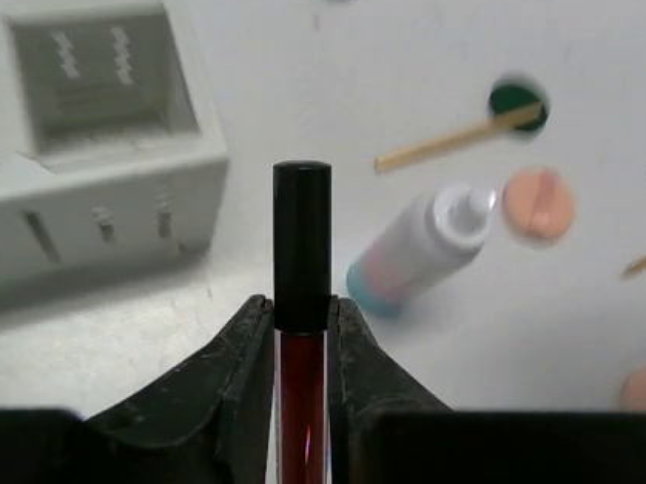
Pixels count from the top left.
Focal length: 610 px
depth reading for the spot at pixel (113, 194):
28.7 cm.
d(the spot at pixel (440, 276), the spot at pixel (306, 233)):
20.4 cm.
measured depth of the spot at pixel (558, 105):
52.4 cm.
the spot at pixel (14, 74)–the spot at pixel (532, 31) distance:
44.2 cm.
